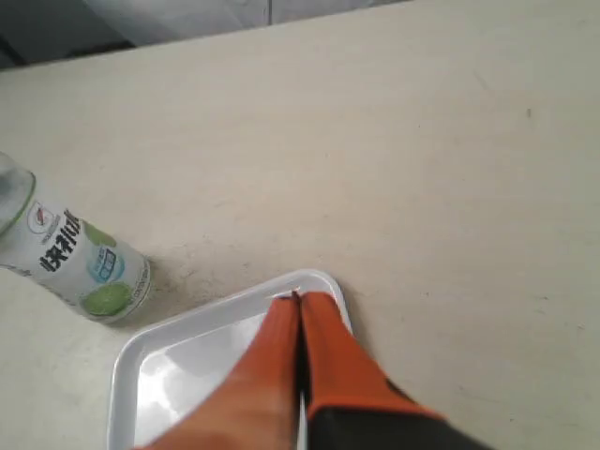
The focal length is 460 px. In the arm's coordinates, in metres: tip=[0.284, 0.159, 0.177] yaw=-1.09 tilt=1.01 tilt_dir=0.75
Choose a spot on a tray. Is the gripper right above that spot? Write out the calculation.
Tray: pixel (178, 361)
Going straight down, the gripper lands at: (424, 442)
Error right in the image ≈ -0.179 m
Error up in the image ≈ 0.064 m
Image right, in the arm's axes = (cos(yaw), sin(yaw)) = (cos(-1.09), sin(-1.09)) = (0.462, -0.887)
Image up, in the arm's axes = (-sin(yaw), cos(yaw)) = (0.887, 0.462)
Move = error right · image right + error up · image up = -0.179 · (0.462, -0.887) + 0.064 · (0.887, 0.462) = (-0.026, 0.188) m
Target = tip + move = (0.284, 0.159) + (-0.026, 0.188) = (0.258, 0.347) m
Length of the move = √((-0.026)² + 0.188²) = 0.190 m
Lined up (within 0.02 m)? 0.190 ≥ 0.02, so no
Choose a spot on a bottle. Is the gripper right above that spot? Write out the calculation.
Bottle: pixel (74, 267)
Going straight down, the gripper lands at: (424, 442)
Error right in the image ≈ -0.225 m
Error up in the image ≈ 0.115 m
Image right, in the arm's axes = (cos(yaw), sin(yaw)) = (cos(-1.09), sin(-1.09)) = (0.462, -0.887)
Image up, in the arm's axes = (-sin(yaw), cos(yaw)) = (0.887, 0.462)
Move = error right · image right + error up · image up = -0.225 · (0.462, -0.887) + 0.115 · (0.887, 0.462) = (-0.002, 0.253) m
Target = tip + move = (0.284, 0.159) + (-0.002, 0.253) = (0.282, 0.412) m
Length of the move = √((-0.002)² + 0.253²) = 0.253 m
Lined up (within 0.02 m)? 0.253 ≥ 0.02, so no
